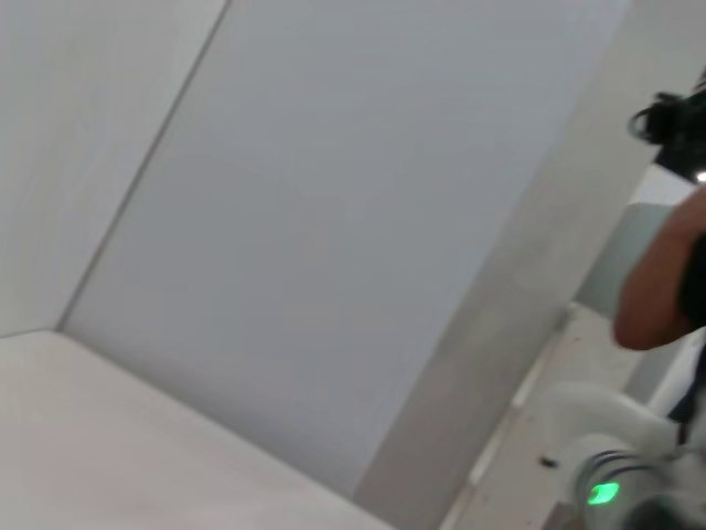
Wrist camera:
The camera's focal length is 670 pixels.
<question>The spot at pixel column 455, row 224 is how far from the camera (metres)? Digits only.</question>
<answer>0.750</answer>
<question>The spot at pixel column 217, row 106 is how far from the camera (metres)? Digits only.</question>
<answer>0.747</answer>
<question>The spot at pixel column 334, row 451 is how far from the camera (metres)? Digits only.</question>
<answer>0.759</answer>
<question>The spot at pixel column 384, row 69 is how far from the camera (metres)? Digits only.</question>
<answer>0.741</answer>
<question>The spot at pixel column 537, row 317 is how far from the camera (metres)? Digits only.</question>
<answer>1.665</answer>
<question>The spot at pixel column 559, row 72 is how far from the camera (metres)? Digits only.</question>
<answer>0.744</answer>
